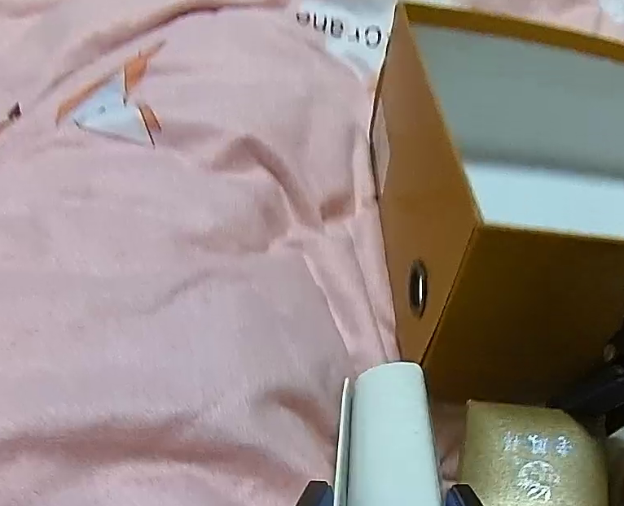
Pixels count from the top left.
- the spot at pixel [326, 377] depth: 242 millimetres
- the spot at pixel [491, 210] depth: 408 millimetres
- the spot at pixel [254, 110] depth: 367 millimetres
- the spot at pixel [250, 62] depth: 415 millimetres
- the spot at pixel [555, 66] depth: 390 millimetres
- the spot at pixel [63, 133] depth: 329 millimetres
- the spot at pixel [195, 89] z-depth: 380 millimetres
